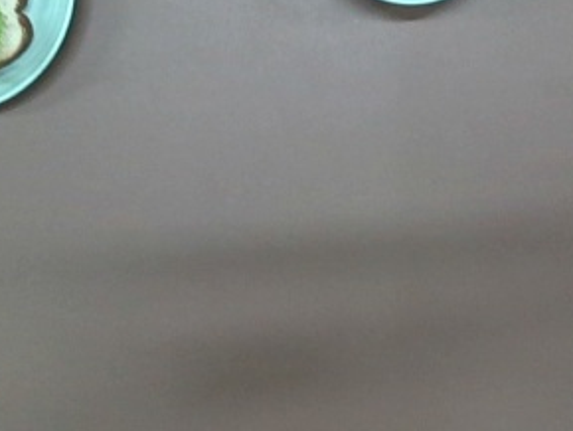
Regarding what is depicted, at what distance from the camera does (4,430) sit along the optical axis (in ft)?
2.102

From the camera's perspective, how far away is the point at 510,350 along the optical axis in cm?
61.2

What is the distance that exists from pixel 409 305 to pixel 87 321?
25.6 cm

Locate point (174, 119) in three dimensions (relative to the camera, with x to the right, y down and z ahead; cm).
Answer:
(-8.4, -7.3, 59.6)

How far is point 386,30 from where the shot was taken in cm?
58.0

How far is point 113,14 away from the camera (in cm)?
58.7

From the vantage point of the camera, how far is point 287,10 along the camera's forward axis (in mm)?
581

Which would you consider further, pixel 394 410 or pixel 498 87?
pixel 394 410

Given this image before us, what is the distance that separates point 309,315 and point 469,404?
152 millimetres

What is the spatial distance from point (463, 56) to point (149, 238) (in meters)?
0.281

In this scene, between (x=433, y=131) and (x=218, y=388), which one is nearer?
(x=433, y=131)

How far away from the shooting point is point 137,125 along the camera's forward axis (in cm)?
59.8

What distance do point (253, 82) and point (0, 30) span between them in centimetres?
18.4

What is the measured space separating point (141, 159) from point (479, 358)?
12.31 inches

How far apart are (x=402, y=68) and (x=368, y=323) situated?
0.666ft

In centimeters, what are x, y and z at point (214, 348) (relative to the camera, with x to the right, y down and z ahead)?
(-5.7, 10.7, 62.1)

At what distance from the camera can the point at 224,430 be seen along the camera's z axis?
2.073 feet

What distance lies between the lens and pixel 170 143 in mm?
599

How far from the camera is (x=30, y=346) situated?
62.9 centimetres

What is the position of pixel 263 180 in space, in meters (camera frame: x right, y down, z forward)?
(-0.017, -0.027, 0.599)
